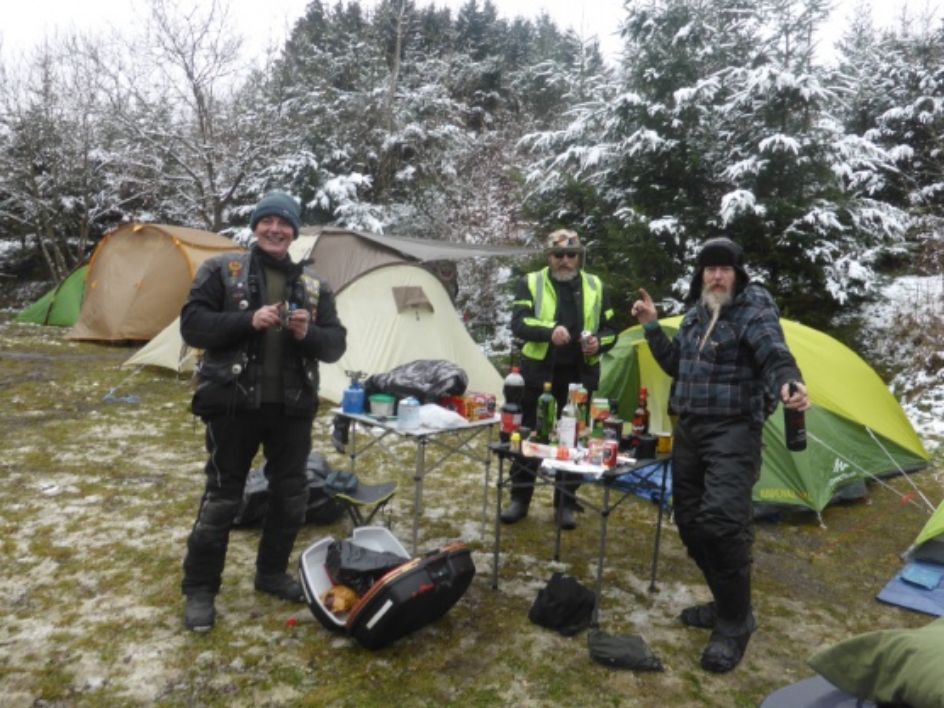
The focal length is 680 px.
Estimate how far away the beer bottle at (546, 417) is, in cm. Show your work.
Edge pixels: (547, 382), (546, 444)
Actual size ≈ 32.0 cm
Apparent size = √((547 - 546)² + (444 - 382)²) = 62 px
Depth = focal length · actual size / apparent size = 680 · 32.0 / 62 = 351.0 cm
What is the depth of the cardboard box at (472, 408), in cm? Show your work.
Edge pixels: (441, 404), (496, 399)
Actual size ≈ 32.1 cm
Apparent size = √((496 - 441)² + (404 - 399)²) = 55 px
Depth = focal length · actual size / apparent size = 680 · 32.1 / 55 = 396.9 cm
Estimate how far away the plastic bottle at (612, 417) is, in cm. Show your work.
Edge pixels: (614, 400), (612, 439)
Actual size ≈ 19.2 cm
Apparent size = √((614 - 612)² + (439 - 400)²) = 39 px
Depth = focal length · actual size / apparent size = 680 · 19.2 / 39 = 334.8 cm
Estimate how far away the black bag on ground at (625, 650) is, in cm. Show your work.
Edge pixels: (588, 647), (660, 659)
Actual size ≈ 30.1 cm
Apparent size = √((660 - 588)² + (659 - 647)²) = 73 px
Depth = focal length · actual size / apparent size = 680 · 30.1 / 73 = 280.4 cm
